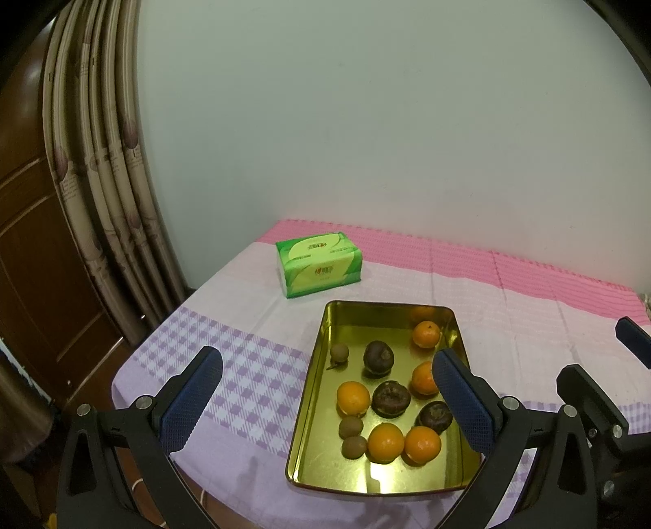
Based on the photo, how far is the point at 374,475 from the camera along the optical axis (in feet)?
0.603

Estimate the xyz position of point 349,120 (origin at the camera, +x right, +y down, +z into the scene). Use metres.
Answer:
(0.051, -0.347, 0.483)

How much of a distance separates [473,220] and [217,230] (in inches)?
31.67

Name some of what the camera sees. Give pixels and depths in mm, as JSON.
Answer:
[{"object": "green tissue pack", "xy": [318, 264], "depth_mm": 394}, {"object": "gold tray", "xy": [322, 407], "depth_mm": 255}]

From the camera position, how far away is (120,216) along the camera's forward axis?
0.730 meters

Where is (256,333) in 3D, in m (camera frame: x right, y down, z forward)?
(-0.102, 0.085, 0.350)

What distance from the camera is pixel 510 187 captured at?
0.419 meters

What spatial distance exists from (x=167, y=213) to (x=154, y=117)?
0.419 meters

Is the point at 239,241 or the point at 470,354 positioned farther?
the point at 239,241

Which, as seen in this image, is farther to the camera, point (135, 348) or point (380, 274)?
point (135, 348)

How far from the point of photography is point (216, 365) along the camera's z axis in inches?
3.85

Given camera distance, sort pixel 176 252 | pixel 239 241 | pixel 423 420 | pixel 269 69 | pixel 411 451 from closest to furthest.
pixel 411 451 → pixel 423 420 → pixel 269 69 → pixel 239 241 → pixel 176 252

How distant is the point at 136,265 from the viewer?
0.841 m

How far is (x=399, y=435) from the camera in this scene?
0.198 meters

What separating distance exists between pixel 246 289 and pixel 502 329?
1.466 ft

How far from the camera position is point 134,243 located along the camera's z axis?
826mm

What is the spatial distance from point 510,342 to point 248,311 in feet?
1.386

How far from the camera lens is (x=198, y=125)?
61.1 cm
